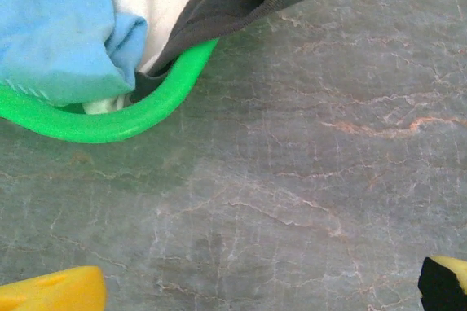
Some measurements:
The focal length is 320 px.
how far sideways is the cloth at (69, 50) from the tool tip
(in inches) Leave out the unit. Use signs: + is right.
-4.6
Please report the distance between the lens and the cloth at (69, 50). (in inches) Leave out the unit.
7.6
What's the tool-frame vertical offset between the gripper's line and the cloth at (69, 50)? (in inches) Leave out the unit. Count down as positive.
-1.8
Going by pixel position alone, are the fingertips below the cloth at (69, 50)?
yes
